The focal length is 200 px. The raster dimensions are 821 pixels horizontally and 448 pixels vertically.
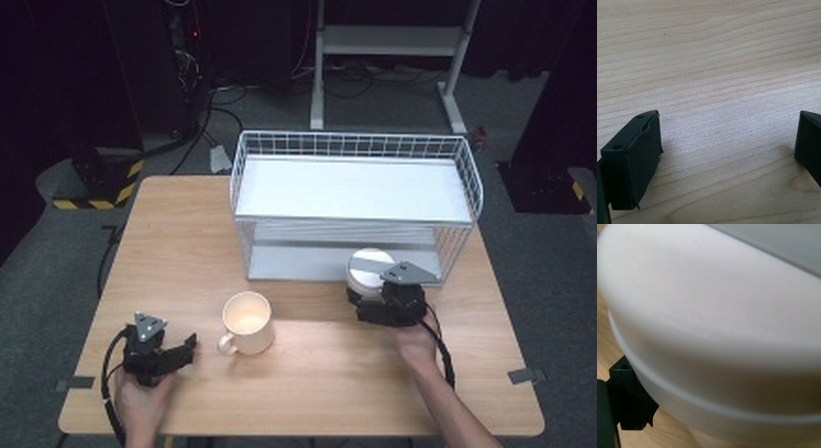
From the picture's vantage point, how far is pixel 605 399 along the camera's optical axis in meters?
0.066

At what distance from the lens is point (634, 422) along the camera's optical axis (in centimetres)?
8.2

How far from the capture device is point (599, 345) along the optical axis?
0.727ft

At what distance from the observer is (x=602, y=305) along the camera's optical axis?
0.868ft

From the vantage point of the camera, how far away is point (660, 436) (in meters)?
0.156

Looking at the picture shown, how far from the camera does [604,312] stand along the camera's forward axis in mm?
256

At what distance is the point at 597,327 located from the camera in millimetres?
241

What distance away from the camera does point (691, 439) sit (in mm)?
152

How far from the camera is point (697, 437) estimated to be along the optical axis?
149mm

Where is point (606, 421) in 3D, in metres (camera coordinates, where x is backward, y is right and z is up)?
(-0.058, -0.028, -0.023)
